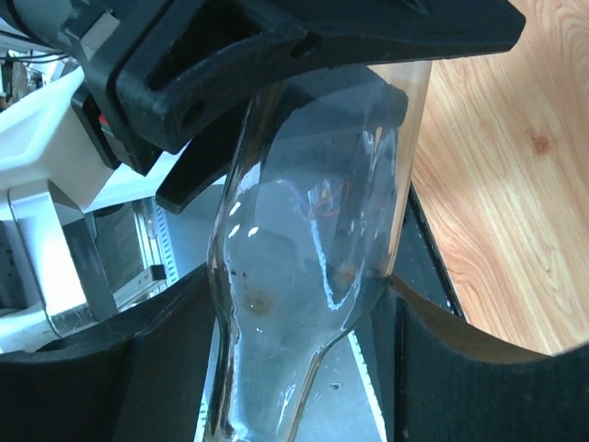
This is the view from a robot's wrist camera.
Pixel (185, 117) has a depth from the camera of 8.0 centimeters.
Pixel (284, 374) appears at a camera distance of 11.7 centimeters.
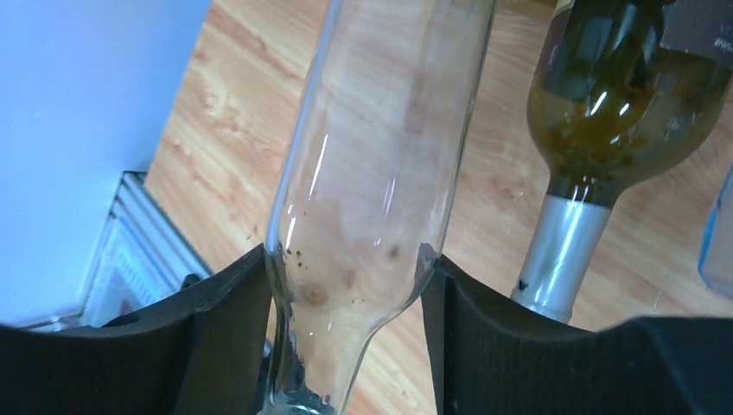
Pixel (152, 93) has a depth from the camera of 50.2 centimeters.
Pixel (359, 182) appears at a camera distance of 10.7 centimeters.
